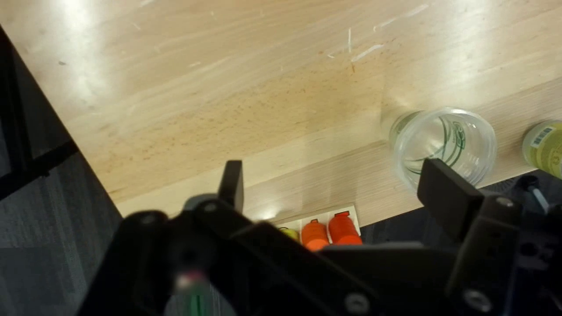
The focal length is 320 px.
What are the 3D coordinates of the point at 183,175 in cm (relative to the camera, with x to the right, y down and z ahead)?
(-13.8, 2.3, 45.1)

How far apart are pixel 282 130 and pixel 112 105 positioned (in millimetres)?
222

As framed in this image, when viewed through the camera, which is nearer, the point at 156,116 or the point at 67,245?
the point at 156,116

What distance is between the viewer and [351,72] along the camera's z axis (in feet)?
1.339

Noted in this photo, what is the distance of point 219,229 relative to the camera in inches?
3.83

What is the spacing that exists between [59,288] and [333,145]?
184.6cm

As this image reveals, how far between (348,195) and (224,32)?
0.910 ft

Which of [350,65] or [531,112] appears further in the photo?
[531,112]

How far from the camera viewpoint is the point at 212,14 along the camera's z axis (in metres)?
0.379

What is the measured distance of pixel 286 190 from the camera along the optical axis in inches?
18.27

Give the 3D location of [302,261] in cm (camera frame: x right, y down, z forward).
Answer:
(0.5, 2.5, 7.9)

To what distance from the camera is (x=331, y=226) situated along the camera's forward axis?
46.1cm

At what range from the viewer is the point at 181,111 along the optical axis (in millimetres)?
419

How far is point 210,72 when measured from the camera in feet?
1.320

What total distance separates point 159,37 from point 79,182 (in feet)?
4.367

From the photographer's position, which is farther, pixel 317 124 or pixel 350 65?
pixel 317 124

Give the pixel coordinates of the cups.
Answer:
(454, 136)

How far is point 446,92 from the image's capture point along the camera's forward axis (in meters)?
0.422
